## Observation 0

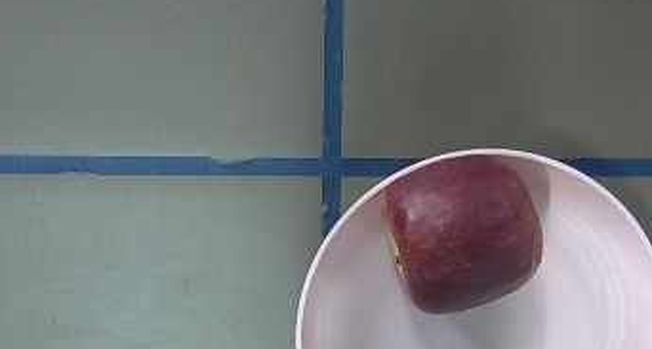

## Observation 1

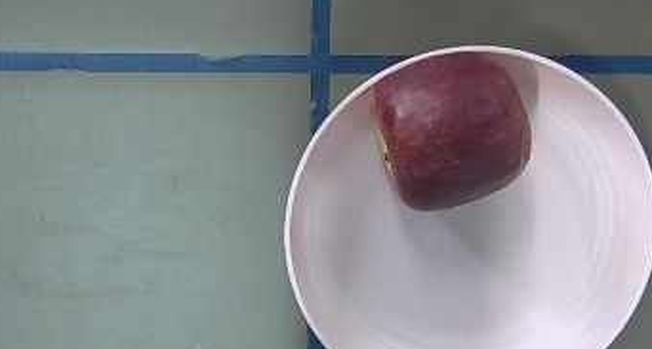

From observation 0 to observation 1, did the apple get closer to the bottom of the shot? no
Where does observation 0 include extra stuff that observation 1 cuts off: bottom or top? top
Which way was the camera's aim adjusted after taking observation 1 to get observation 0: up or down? up
